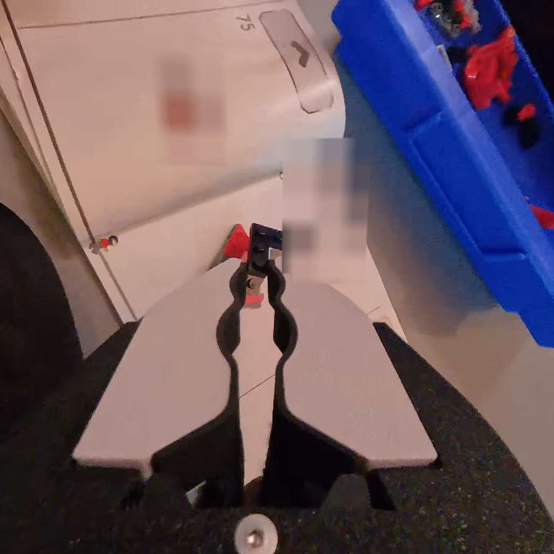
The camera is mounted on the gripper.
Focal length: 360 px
Prompt: The spot at pixel <202, 187> further away than the spot at pixel <383, 225>? Reply YES or NO.
Response: NO

Prompt: Could you check which is nearer to the camera, the spot at pixel <483, 54> or the spot at pixel <54, 5>?
Response: spot at pixel <54, 5>

Prompt: how far apart the spot at pixel <483, 54> and the spot at pixel <412, 289>
Use mm. Leave out the unit.
Response: 147

